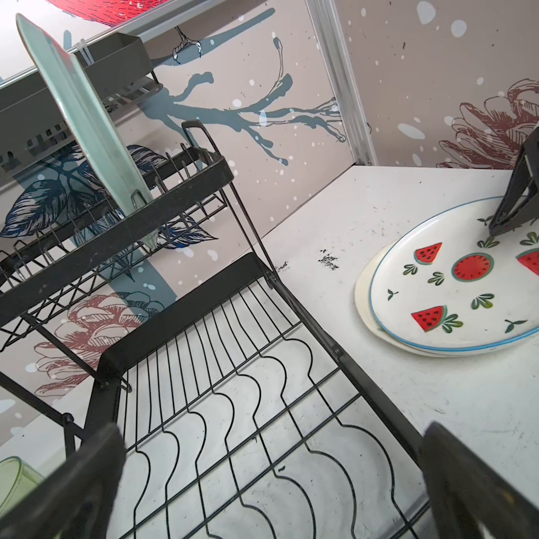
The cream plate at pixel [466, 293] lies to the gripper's right.
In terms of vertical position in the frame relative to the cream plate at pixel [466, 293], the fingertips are further down.
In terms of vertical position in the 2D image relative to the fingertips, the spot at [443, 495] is further down.
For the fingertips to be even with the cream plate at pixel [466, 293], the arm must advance 22.0cm.
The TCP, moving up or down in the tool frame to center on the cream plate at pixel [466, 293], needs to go 8.9cm down.
